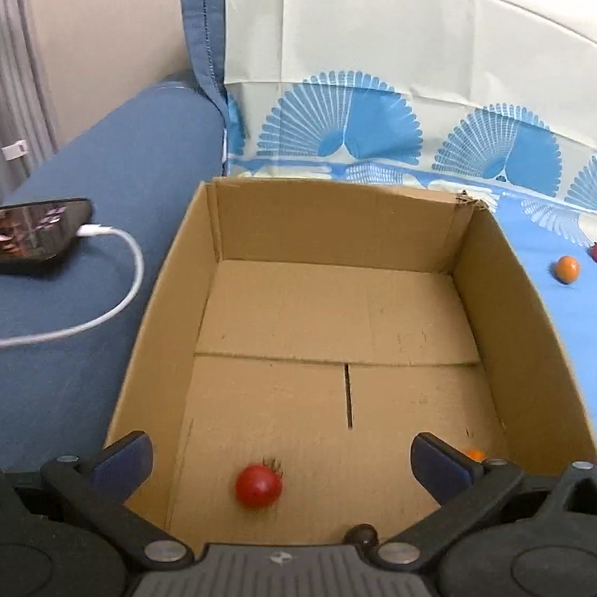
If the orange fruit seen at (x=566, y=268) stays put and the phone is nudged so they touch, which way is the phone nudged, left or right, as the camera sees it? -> Right.
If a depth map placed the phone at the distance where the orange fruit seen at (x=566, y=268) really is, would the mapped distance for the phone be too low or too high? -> Too high.
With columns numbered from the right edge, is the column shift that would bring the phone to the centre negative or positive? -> Negative.
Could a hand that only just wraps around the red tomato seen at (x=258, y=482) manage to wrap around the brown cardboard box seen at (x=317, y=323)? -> No.
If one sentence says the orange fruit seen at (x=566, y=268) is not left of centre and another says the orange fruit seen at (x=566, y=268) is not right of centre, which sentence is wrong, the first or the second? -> The second.
